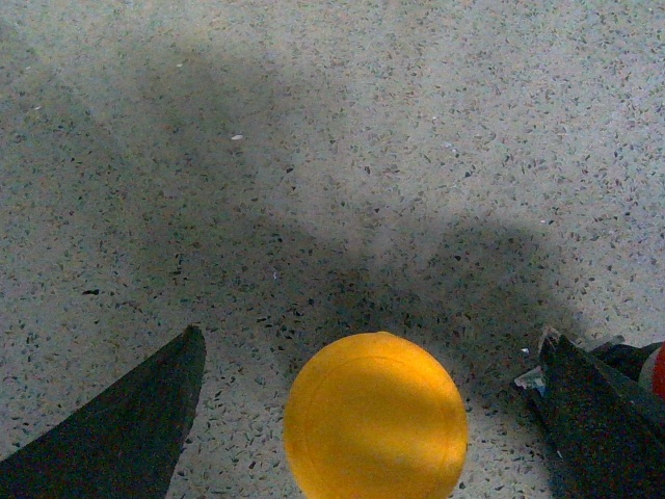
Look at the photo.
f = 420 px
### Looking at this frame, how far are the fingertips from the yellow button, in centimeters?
2.4

